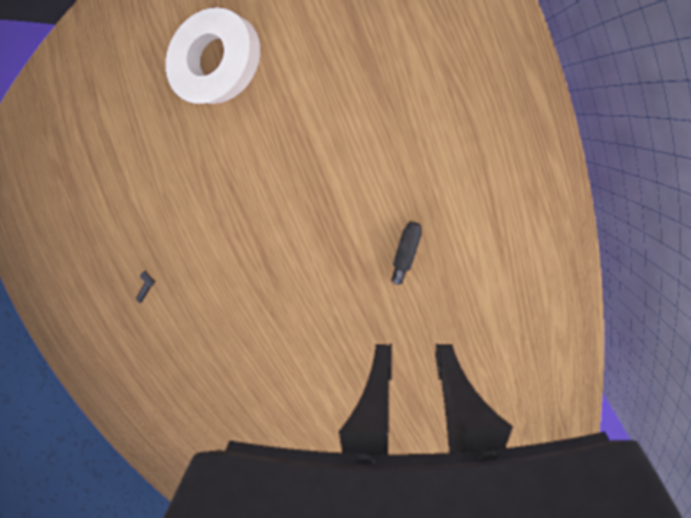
Q1. How much depth separates pixel <452, 153> from the hex key at <144, 287>? A rough figure will do.
A1. 0.07 metres.

Q2. How far back from the lens is the plug at <406, 251>? A rough figure will do.
A2. 0.24 metres.

Q3. closest to cam between pixel <598, 344> and pixel <147, 410>?
A3. Pixel <598, 344>.

Q4. Quick check: how far is pixel <452, 153> from the plug at <406, 251>? A rough figure will do.
A4. 0.08 metres.

Q5. how far away is pixel <200, 157> from the camera in this shot
A rough figure will do.
A5. 0.25 metres.

Q6. Is pixel <513, 321> in excess of 0.16 metres from the lens? (yes/no)
A6. Yes.

Q7. Report the depth value at pixel <163, 144>. A rough figure will do.
A7. 0.25 metres.

Q8. How far would I have to move to get from pixel <200, 157> to the hex key at <144, 287> in a straight line? A rough figure will do.
A8. 0.14 metres.

